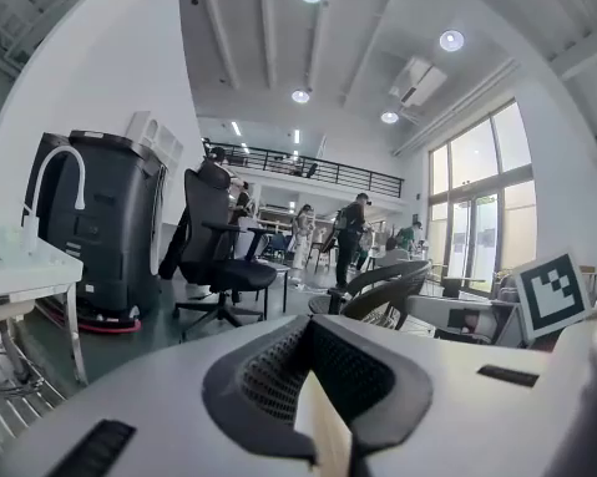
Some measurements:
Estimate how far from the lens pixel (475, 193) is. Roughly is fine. 11 ft
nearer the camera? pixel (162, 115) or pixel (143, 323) Pixel (143, 323)
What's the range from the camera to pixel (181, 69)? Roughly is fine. 7 ft
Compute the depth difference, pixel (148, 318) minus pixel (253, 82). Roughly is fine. -15 ft
